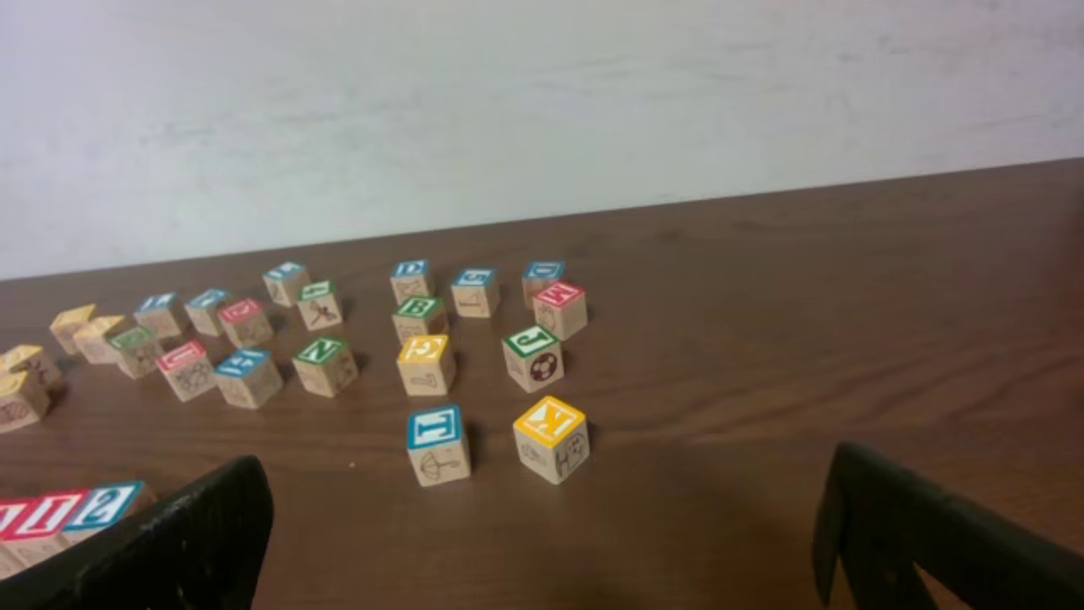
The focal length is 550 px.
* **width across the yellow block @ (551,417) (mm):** 27
